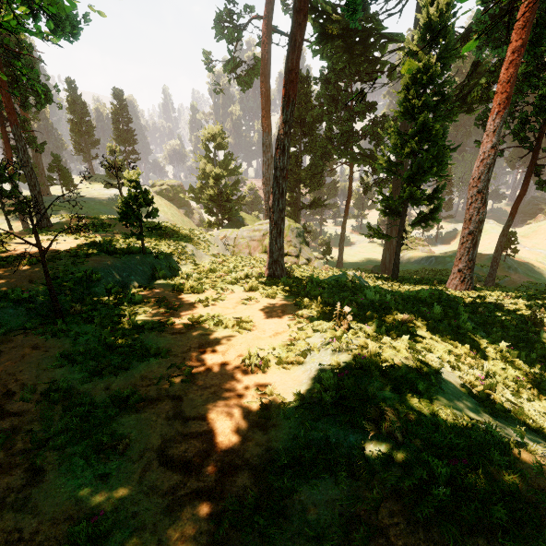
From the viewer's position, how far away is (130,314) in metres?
8.98

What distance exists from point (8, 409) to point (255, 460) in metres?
4.30

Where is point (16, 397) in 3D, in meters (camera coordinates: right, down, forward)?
(-4.59, 2.23, 5.20)

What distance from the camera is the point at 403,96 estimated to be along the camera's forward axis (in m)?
16.7

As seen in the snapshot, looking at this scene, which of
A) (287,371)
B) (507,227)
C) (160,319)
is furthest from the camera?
(507,227)

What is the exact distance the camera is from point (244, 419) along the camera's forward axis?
505 cm

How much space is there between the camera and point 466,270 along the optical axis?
16519 mm

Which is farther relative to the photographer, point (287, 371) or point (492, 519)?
point (287, 371)

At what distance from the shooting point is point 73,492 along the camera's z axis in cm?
370

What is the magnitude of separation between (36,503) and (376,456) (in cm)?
417

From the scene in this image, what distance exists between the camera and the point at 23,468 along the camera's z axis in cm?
394

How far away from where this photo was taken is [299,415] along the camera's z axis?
4905 millimetres

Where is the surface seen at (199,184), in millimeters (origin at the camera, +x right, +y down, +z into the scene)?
(-10038, -12019, 40158)

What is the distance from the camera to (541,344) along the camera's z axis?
32.1 ft

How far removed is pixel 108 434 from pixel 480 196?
18248 millimetres

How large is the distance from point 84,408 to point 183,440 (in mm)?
1900

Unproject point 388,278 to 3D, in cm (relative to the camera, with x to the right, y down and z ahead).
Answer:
(839, 37, 2158)

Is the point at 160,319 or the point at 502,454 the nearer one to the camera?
the point at 502,454

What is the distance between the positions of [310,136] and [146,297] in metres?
33.5

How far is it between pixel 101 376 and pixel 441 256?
40490mm

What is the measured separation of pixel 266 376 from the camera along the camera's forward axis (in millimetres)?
6181

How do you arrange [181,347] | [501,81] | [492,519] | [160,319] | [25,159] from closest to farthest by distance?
1. [492,519]
2. [181,347]
3. [160,319]
4. [501,81]
5. [25,159]

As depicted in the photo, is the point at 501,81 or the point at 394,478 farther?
the point at 501,81
